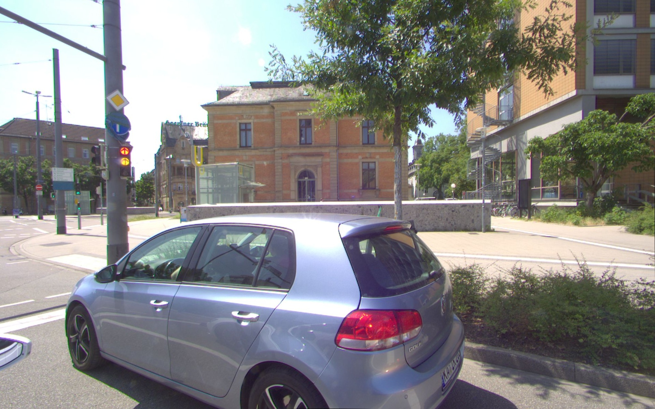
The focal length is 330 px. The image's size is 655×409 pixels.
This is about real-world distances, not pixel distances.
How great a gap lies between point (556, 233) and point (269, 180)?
25.2 m

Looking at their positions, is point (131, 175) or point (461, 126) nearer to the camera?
point (461, 126)

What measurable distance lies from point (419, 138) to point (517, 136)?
2743 centimetres

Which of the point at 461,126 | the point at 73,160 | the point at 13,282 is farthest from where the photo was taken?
the point at 73,160

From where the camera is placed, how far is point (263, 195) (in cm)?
3372

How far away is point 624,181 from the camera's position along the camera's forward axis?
21.7 m

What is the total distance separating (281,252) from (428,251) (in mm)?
1484

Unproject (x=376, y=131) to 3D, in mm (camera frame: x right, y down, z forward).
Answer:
(692, -1084, 4753)

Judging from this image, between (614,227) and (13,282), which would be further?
(614,227)

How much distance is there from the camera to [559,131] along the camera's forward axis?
22.7 meters

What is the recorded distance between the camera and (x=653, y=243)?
10.7 metres

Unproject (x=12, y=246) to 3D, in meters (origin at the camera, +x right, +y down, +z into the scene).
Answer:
(-13.18, 1.45, 13.98)

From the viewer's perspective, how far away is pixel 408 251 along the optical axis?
2.78m

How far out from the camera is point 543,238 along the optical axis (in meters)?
12.2

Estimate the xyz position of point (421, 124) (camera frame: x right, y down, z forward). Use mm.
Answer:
(1346, -1190, 4816)

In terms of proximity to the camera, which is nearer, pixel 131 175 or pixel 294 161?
pixel 131 175

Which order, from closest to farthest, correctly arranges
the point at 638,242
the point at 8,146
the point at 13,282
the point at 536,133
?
the point at 13,282 → the point at 638,242 → the point at 536,133 → the point at 8,146

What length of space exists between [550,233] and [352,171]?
67.5ft

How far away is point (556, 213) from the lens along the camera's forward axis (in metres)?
19.1

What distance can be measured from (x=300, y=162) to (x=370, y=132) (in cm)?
2804

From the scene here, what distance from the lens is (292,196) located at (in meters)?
32.7

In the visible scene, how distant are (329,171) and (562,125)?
18790 mm

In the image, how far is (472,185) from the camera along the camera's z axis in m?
39.9
